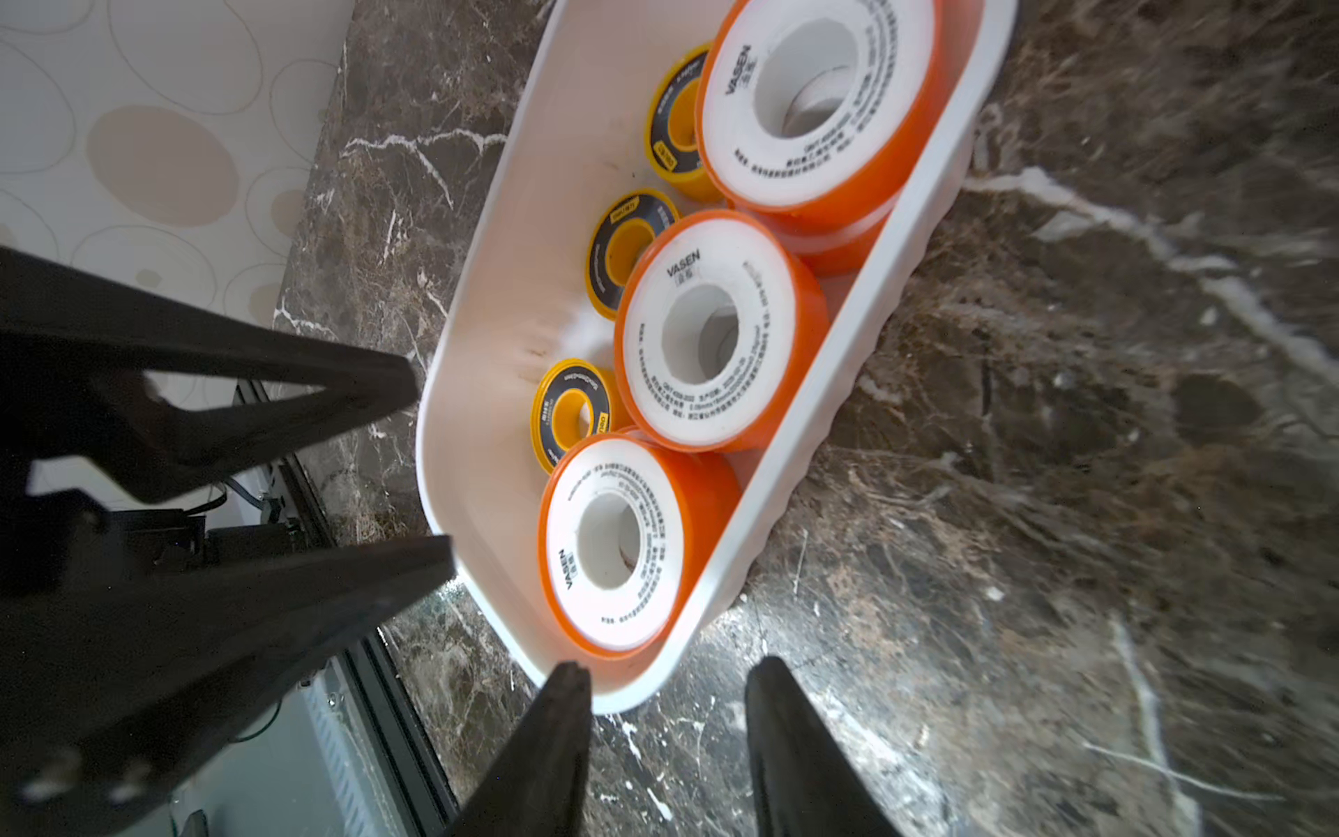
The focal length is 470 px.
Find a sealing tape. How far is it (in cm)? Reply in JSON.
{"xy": [722, 318], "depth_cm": 15.5}
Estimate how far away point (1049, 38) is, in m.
0.15
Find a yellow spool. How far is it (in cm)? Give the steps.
Location: (671, 120)
Endpoints: (675, 66), (684, 194)
Apparent span = sqrt((684 - 675)**2 + (194 - 66)**2) = 128 px
Real span ~ 5.4 cm
Distance = focal length * real span / apparent span = 470 * 5.4 / 128 = 19.8 cm
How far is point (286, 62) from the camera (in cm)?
49.7
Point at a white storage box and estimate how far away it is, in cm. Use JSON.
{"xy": [523, 321], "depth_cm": 23.1}
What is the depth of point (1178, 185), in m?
0.13
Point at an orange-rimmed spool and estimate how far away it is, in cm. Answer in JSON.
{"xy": [820, 97], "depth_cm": 14.4}
